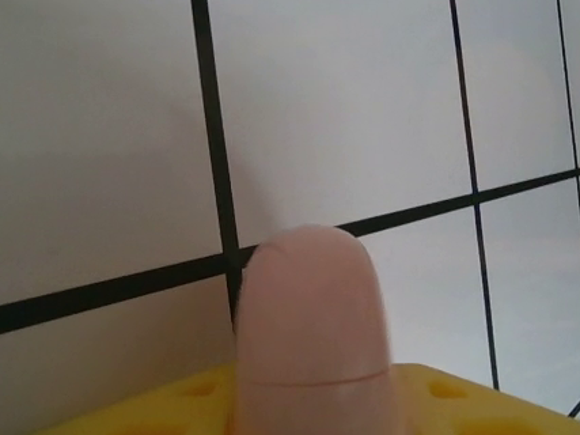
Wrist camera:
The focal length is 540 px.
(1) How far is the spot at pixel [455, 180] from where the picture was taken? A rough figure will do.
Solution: About 16 centimeters.
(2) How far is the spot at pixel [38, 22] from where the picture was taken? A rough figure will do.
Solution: About 8 centimeters.
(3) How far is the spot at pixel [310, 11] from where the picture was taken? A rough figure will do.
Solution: About 12 centimeters.
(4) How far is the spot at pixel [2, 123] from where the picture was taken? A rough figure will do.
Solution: About 8 centimeters.
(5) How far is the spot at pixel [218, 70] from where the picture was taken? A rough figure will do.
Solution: About 10 centimeters.
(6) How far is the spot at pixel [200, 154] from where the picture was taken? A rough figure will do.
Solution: About 10 centimeters.
